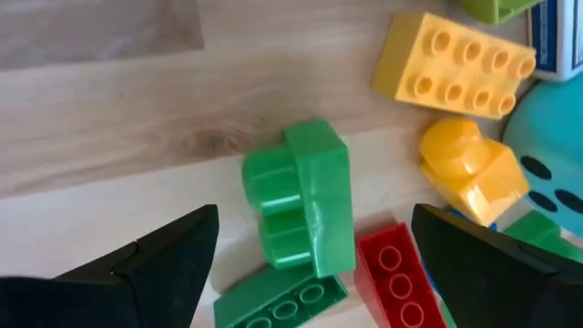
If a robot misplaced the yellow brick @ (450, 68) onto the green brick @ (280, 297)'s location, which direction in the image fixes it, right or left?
right
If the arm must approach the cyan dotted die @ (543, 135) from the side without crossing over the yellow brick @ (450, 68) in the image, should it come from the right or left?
right
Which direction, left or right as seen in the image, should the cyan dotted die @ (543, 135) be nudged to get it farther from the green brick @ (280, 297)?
right
